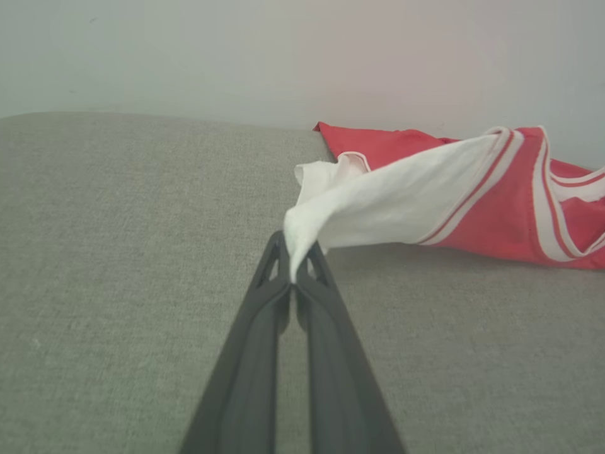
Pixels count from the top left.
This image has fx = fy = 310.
Could you estimate how far the surface at x=269, y=98 is from the camera, in millimetres? Answer: ~506 millimeters
Please report how much more distance separates the camera from the surface at x=590, y=223 than from the surface at x=89, y=403. Report lengths in millimetres. Answer: ~91 millimeters
Does the surface at x=135, y=163 appear deeper in the image than the surface at x=133, y=434? Answer: yep
The surface at x=581, y=223 is how far from the camera, in millimetres? Answer: ~231 millimeters
How far does the surface at x=561, y=62 lie from the point of view of this shot, in millimetres? Answer: ~479 millimeters
